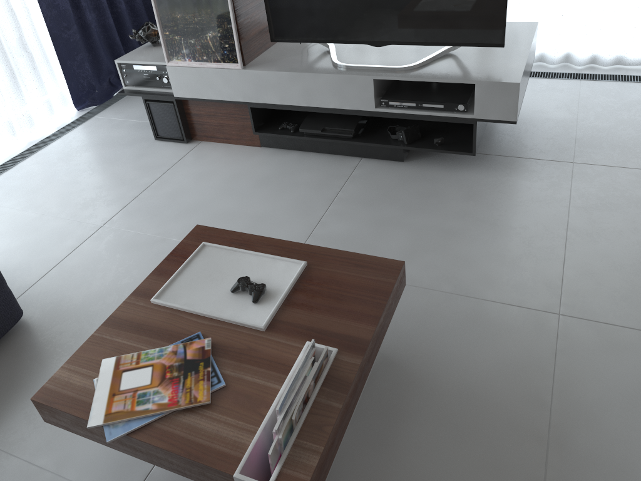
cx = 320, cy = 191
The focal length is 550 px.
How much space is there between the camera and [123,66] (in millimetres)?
3377

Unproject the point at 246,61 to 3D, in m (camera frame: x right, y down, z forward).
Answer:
(-0.40, -0.71, 3.02)

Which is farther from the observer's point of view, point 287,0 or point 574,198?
point 287,0

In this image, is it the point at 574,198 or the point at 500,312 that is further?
the point at 574,198

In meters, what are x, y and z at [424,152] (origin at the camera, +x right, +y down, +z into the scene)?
(0.56, -0.21, 3.01)

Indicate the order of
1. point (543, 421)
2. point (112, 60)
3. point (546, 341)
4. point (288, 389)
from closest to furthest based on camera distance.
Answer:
point (288, 389), point (543, 421), point (546, 341), point (112, 60)

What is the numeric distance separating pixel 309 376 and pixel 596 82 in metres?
3.00

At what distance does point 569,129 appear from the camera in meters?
3.04

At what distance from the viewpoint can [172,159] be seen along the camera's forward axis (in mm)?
3277

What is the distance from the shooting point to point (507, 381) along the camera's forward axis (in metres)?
1.75

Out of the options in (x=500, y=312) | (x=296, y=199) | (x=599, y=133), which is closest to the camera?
(x=500, y=312)

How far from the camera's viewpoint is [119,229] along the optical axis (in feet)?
8.91

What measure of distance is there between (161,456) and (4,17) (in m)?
3.21

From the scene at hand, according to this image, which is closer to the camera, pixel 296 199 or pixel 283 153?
pixel 296 199

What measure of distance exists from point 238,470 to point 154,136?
262cm

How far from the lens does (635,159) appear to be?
8.93 ft

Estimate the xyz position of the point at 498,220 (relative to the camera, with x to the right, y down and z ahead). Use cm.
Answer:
(78, 13, 243)

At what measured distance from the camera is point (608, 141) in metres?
2.89

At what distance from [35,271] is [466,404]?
194 centimetres

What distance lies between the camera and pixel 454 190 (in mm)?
2674

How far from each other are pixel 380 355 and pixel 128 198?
171cm

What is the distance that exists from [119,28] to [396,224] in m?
3.05

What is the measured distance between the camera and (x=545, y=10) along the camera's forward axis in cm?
364
